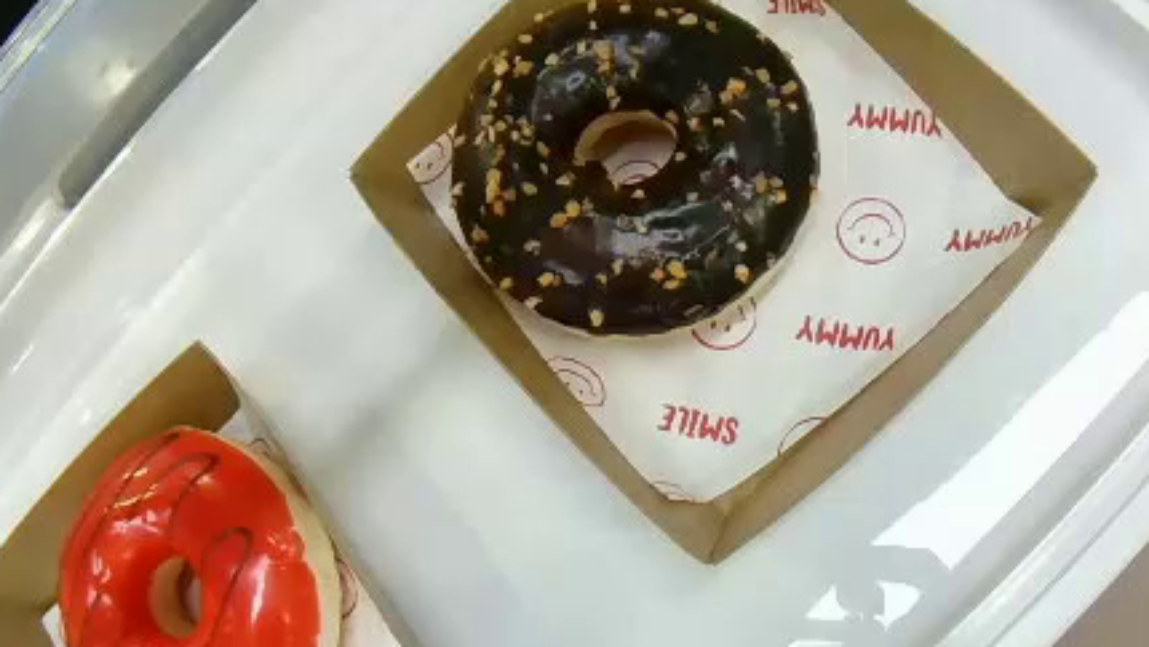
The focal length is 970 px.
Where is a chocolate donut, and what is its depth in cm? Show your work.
Location: (645, 257)
Edges: (455, 160), (816, 160)
Apparent size = 816 - 455 = 361 px
True size: about 8.8 cm
Distance from the camera = focal length * true size / apparent size = 970 * 8.8 / 361 = 23.6 cm
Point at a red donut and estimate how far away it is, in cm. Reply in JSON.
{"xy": [188, 511], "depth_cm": 24.3}
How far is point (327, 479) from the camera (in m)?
0.268
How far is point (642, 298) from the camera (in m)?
0.222
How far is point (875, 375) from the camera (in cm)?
23.7
